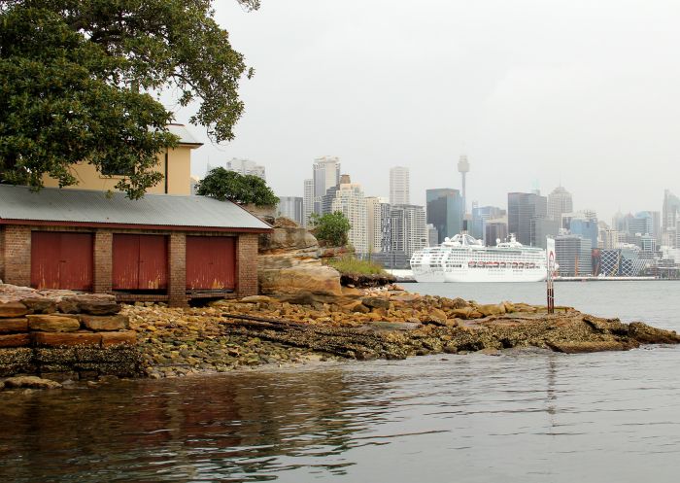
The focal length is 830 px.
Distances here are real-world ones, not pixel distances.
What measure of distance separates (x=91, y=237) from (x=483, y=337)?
13.7 meters

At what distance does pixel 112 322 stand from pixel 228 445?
7984 mm

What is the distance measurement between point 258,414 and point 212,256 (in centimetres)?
1761

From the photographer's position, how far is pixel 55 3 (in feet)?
97.6

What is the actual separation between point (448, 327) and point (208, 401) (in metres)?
13.9

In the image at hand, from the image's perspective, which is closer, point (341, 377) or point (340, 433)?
point (340, 433)

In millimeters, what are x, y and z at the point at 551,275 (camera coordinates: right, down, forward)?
(8393, 1351, 33062)

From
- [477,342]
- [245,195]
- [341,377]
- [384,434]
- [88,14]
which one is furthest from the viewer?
[245,195]

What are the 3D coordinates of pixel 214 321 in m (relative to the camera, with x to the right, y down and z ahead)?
(-3.85, 2.44, 25.47)

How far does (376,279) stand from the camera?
4038 cm

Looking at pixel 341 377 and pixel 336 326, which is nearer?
pixel 341 377

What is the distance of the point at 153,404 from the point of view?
15.2m

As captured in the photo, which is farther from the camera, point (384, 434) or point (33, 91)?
point (33, 91)

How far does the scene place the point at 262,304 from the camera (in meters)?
29.6

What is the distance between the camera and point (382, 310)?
101 ft

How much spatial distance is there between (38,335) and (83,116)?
11.1 m

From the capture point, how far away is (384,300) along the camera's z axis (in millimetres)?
31359

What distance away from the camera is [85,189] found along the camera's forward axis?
105 ft

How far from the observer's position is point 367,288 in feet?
129

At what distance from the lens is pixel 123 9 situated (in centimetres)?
3038

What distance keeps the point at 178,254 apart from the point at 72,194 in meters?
4.59

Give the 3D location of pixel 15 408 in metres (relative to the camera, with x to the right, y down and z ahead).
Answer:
(-5.76, 2.96, 14.74)

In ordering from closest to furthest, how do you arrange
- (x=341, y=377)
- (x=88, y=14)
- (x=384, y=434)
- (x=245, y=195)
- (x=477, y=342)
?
1. (x=384, y=434)
2. (x=341, y=377)
3. (x=477, y=342)
4. (x=88, y=14)
5. (x=245, y=195)
